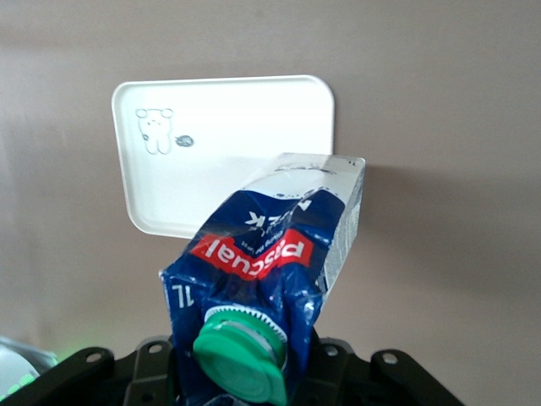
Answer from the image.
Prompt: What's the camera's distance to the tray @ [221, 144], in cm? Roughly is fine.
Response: 43 cm

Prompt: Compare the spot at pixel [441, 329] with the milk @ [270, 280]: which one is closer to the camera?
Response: the milk @ [270, 280]

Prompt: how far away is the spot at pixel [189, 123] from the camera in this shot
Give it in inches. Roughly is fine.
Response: 17 in

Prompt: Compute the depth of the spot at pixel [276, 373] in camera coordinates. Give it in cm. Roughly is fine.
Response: 10 cm

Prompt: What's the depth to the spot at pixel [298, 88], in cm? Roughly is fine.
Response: 38 cm

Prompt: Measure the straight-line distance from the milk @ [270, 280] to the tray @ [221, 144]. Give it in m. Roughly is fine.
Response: 0.34 m

